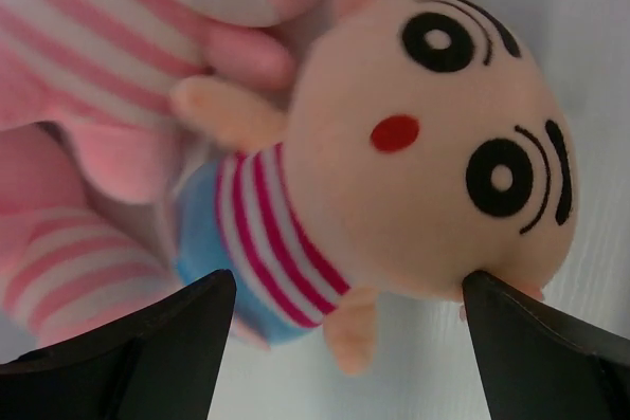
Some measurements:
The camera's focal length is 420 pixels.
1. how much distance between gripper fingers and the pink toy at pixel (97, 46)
It measures 12.6 centimeters.
